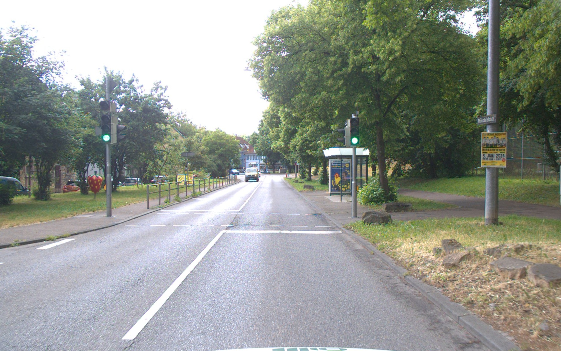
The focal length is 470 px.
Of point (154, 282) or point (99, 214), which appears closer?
point (154, 282)

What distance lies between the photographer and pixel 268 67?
1845 centimetres

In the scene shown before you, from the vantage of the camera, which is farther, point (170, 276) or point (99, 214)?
point (99, 214)

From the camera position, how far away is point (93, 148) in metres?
25.7

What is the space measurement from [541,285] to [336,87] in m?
13.8

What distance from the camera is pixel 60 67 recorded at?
19.6 m

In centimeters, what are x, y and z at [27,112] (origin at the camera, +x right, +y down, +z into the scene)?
(-1009, -225, 1850)

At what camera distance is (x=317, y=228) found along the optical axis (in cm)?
1354

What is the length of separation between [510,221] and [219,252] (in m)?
7.66

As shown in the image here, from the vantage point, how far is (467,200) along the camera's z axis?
21.9 m

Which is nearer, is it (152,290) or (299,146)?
(152,290)

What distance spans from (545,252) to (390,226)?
6.52 metres

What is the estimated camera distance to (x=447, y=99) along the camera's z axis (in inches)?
843

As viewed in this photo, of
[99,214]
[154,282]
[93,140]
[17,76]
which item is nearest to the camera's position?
[154,282]

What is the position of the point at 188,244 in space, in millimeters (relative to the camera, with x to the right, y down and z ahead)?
(-2161, 1530, 10552)

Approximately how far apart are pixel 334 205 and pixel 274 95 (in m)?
6.51

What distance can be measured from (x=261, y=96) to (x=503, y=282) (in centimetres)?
1560

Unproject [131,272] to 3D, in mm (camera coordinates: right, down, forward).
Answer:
(-2465, 1525, 7565)

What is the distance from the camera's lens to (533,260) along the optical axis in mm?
5616

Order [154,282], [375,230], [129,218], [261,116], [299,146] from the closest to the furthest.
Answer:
[154,282] → [375,230] → [129,218] → [299,146] → [261,116]

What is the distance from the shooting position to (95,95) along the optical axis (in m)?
27.2

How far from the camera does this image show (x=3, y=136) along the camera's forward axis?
16.3 metres

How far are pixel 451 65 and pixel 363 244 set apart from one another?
13966 millimetres
